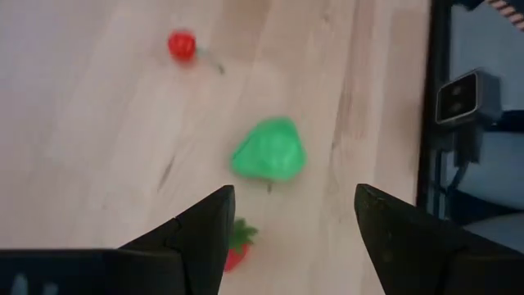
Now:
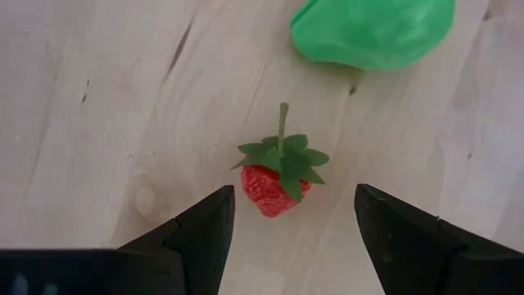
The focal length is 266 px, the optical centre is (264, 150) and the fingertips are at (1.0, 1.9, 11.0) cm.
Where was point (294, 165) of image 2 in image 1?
[239, 236]
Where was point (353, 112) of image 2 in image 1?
[271, 203]
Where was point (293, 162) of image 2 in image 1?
[238, 234]
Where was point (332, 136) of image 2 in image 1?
[261, 217]
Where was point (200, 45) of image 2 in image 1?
[179, 170]
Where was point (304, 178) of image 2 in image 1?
[243, 243]
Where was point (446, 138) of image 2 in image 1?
[327, 212]
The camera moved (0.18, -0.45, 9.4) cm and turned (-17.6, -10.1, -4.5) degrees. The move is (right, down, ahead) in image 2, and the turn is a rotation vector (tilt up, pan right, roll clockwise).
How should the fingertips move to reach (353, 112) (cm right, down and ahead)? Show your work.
Same point in image 1: (271, 203)
Lens distortion: small
Without the rotation = (271, 203) rotated by (17.6, 10.1, 4.5) degrees = (318, 123)
Disparity in x = 318 - 353 = -35 px
Pixels from centre = 318 - 264 = 54 px
Depth = (focal length * move right - pixels from centre * move ahead) / disparity = (266 * 0.18 - 54 * 9.4) / (-35) = (47.88 - 507.6) / (-35) = -459.72 / (-35) = 13.1 cm
Right of the camera = (x - centre x) * depth / focal length = (353 - 264) * 13.1 / 266 = 4.4 cm
Down from the camera = (y - centre y) * depth / focal length = (112 - 150) * 13.1 / 266 = -1.9 cm
Offset = (right, down, depth) - fingertips = (4.4, -1.9, 13.1) - (1.0, 1.9, 11.0) = (3.4, -3.8, 2.1) cm
Between the fingers? no
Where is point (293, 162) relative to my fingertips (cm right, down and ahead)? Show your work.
Same point in image 1: (238, 234)
Lens distortion: small, but there's too little parallax to triangulate reliably
Estimated depth: about 11.3 cm
Right of the camera = (x - centre x) * depth / focal length = (293 - 264) * 11.3 / 266 = 1.2 cm
Down from the camera = (y - centre y) * depth / focal length = (162 - 150) * 11.3 / 266 = 0.5 cm
Offset = (right, down, depth) - fingertips = (1.2, 0.5, 11.3) - (1.0, 1.9, 11.0) = (0.2, -1.4, 0.3) cm
Between the fingers? maybe
